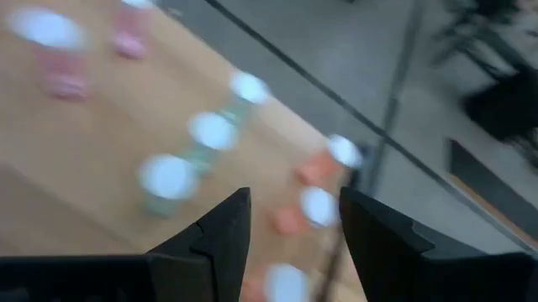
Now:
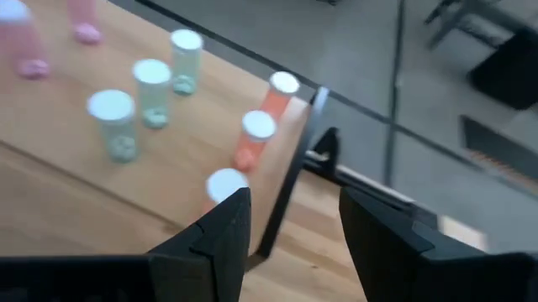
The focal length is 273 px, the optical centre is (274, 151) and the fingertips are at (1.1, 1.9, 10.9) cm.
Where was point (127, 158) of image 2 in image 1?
[164, 215]
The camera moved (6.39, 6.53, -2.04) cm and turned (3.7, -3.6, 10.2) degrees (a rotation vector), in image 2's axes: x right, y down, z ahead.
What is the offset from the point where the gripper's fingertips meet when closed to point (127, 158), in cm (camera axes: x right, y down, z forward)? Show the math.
Same point in image 1: (164, 215)
Lens distortion: small
With the camera's turn undone = (164, 215) rotated by (-3.7, 3.6, -10.2) degrees = (196, 249)
Parallax in y = 249 - 158 = 91 px
Pixels from centre = 249 - 151 = 98 px
Depth = (focal length · move down - pixels from centre · move ahead) / parallax = (273 · 6.53 - 98 · (-2.04)) / 91 = (1782.69 - (-199.92)) / 91 = 1982.61 / 91 = 21.8 cm
Right of the camera ≈ -11.9 cm
Down from the camera ≈ 0.5 cm
Offset = (right, down, depth) - fingertips = (-11.9, 0.5, 21.8) - (1.1, 1.9, 10.9) = (-13.0, -1.4, 10.9) cm
Between the fingers? no
